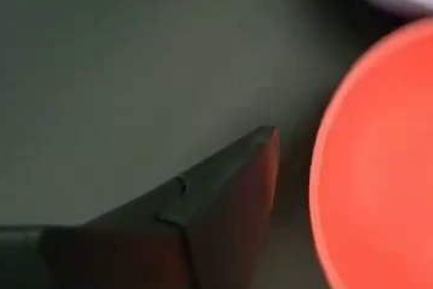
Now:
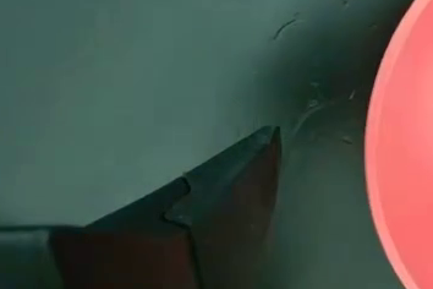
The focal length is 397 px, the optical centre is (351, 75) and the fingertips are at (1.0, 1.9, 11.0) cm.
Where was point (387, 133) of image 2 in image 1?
[326, 184]
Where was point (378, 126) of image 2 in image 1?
[319, 179]
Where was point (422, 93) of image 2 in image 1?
[347, 163]
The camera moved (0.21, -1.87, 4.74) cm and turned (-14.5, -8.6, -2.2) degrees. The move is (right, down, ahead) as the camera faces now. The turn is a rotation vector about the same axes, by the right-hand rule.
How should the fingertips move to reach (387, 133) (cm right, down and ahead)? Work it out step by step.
Same point in image 1: (326, 184)
Lens distortion: small
With the camera's turn undone = (326, 184) rotated by (14.5, 8.6, 2.2) degrees = (384, 81)
Shift in y = 81 - 133 = -52 px
Pixels from centre = 81 - 75 = 6 px
Depth = (focal length * move down - pixels from centre * move ahead) / shift = (397 * (-1.87) - 6 * 4.74) / (-52) = (-742.39 - 28.44) / (-52) = -770.83 / (-52) = 14.8 cm
Right of the camera = (x - centre x) * depth / focal length = (387 - 351) * 14.8 / 397 = 1.3 cm
Down from the camera = (y - centre y) * depth / focal length = (133 - 75) * 14.8 / 397 = 2.2 cm
Offset = (right, down, depth) - fingertips = (1.3, 2.2, 14.8) - (1.0, 1.9, 11.0) = (0.3, 0.3, 3.8) cm
Between the fingers? no
